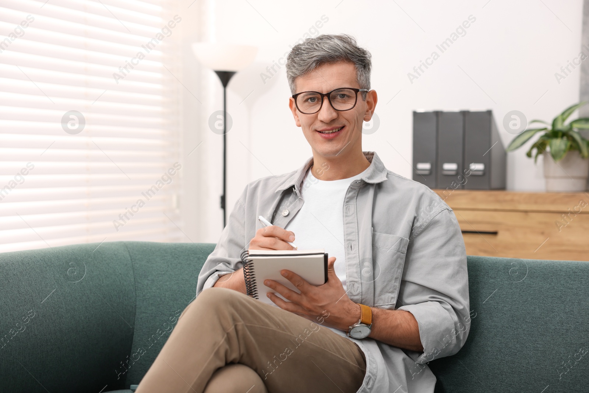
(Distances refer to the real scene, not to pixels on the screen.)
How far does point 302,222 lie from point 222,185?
2.09 m

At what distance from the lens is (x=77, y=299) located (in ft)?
4.92

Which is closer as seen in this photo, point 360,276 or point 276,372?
point 276,372

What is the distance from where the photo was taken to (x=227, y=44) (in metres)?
2.90

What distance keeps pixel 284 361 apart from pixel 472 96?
6.94 ft

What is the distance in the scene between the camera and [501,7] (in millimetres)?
2625

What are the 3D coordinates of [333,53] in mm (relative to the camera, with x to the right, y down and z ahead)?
(114, -414, 1434)

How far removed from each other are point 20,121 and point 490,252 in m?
2.33

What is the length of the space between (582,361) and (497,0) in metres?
2.07

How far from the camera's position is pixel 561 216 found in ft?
7.06

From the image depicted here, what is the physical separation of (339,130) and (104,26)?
75.6 inches

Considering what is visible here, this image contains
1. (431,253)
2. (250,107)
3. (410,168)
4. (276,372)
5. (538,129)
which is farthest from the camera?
(250,107)

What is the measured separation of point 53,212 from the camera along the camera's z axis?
2.55 metres

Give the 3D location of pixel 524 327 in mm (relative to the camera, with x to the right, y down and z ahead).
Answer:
(587, 334, 1261)

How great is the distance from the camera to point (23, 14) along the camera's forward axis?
2.42m

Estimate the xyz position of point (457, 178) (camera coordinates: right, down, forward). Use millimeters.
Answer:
(773, -84, 2352)

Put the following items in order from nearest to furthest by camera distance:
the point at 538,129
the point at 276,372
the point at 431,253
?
the point at 276,372, the point at 431,253, the point at 538,129

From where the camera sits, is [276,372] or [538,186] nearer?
[276,372]

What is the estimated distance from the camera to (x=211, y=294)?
1066 mm

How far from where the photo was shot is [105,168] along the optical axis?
2.79m

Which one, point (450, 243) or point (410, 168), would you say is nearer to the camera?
point (450, 243)

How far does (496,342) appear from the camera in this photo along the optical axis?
4.20 ft

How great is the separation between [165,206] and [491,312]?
7.75ft
